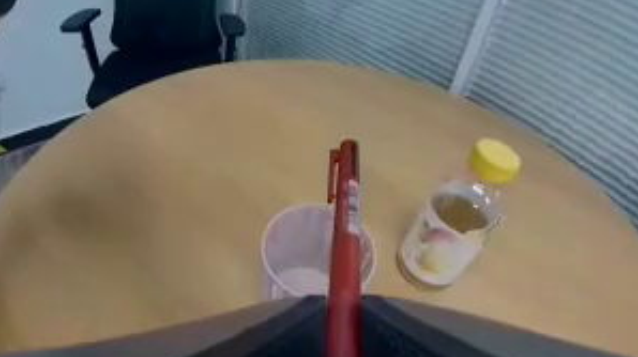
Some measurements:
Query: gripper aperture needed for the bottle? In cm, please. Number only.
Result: 5.6
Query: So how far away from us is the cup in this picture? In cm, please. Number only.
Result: 28.6
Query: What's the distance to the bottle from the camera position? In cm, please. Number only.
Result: 27.2
